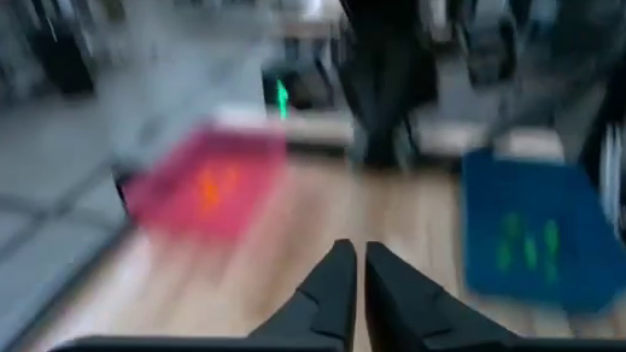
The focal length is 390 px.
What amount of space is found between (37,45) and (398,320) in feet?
12.341

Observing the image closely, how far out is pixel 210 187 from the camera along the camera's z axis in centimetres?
70.6

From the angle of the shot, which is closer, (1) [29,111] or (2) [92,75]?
(1) [29,111]

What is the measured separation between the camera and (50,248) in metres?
1.802

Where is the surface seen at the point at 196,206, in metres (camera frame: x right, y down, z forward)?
(-0.168, 0.045, 0.566)

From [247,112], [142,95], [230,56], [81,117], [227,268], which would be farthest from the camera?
[230,56]

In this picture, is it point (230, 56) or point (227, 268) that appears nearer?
point (227, 268)

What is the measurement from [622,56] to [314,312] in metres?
0.683

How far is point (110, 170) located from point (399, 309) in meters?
2.583

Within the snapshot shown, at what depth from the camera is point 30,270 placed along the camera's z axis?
169.0 cm

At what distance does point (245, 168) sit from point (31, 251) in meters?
1.590

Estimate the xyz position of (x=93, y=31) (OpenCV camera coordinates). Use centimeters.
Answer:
(-223.0, -146.2, 409.0)

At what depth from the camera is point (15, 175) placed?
234.4 centimetres

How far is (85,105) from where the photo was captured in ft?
10.309

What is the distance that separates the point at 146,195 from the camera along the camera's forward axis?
0.645 m

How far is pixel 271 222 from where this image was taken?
24.58 inches

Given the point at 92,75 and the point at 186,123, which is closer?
the point at 186,123

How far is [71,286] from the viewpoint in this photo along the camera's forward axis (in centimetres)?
52.3

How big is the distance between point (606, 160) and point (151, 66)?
3.866 metres

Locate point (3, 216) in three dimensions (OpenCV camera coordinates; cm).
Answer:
(-157.8, 20.8, 201.9)

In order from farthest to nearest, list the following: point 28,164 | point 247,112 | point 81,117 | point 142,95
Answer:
point 142,95 → point 81,117 → point 28,164 → point 247,112

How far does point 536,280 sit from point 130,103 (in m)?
3.253

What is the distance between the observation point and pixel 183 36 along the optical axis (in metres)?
4.495
